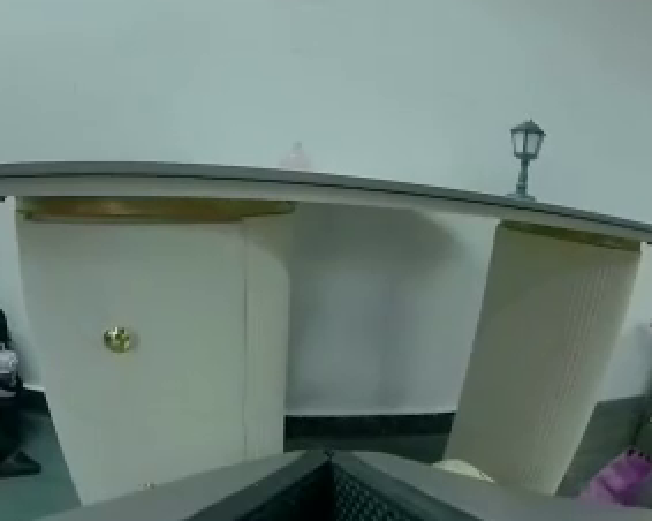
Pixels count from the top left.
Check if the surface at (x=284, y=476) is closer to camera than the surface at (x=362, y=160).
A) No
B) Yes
B)
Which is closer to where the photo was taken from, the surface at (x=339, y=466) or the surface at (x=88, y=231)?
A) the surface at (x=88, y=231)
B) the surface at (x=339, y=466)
B)
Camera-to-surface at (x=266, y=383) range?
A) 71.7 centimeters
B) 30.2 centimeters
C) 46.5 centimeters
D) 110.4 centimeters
C)
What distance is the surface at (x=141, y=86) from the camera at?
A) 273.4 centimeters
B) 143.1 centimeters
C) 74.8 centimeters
C)
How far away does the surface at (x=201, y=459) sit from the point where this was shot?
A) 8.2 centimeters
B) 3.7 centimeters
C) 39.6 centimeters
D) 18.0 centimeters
C)
